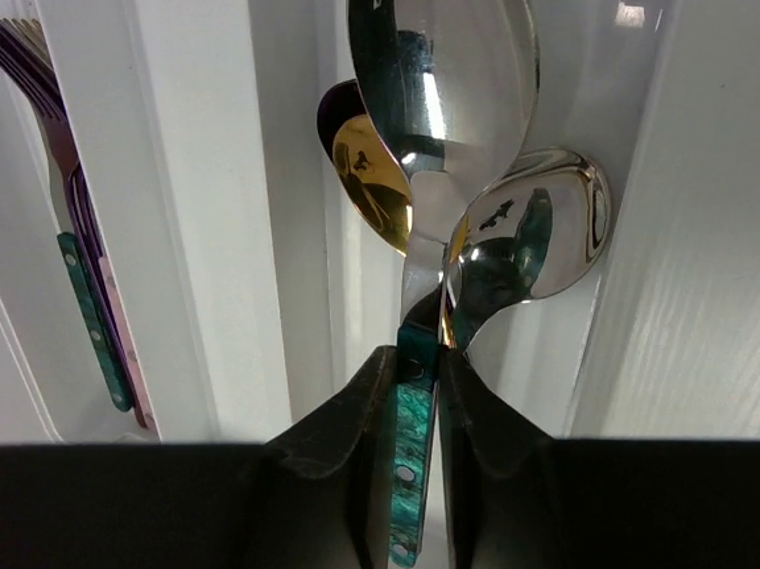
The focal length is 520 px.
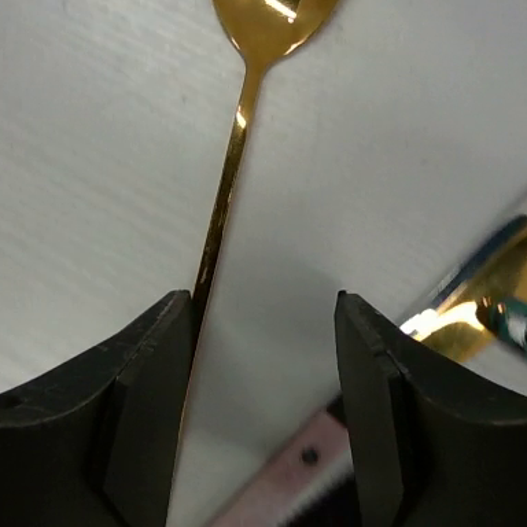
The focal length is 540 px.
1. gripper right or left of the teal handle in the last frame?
left
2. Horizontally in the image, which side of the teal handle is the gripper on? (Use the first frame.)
right
